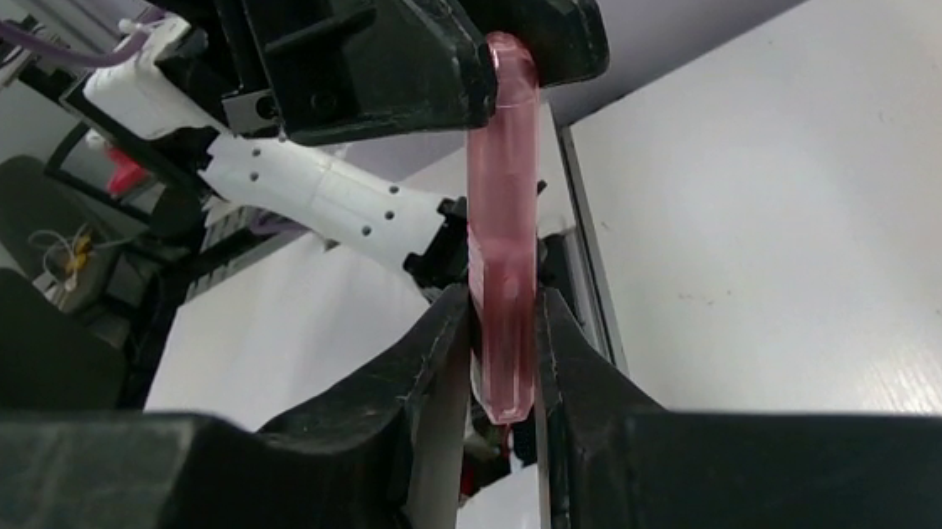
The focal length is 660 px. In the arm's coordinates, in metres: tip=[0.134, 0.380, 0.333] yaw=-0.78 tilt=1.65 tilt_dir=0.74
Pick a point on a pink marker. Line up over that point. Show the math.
Pink marker: pixel (501, 146)
Going straight down, the gripper lands: below the image
Error right in the image ≈ 0.020 m
Error up in the image ≈ 0.006 m
Image right, in the arm's axes = (cos(yaw), sin(yaw)) = (cos(-0.78), sin(-0.78)) = (0.711, -0.703)
Image up, in the arm's axes = (-sin(yaw), cos(yaw)) = (0.703, 0.711)
Move = error right × image right + error up × image up = 0.020 × (0.711, -0.703) + 0.006 × (0.703, 0.711) = (0.018, -0.010) m
Goal = tip + move = (0.134, 0.380) + (0.018, -0.010) = (0.152, 0.370) m
Length of the move = √(0.018² + (-0.010)²) = 0.021 m
Lined up before the move (within 0.02 m)? 0.021 ≥ 0.02, so no
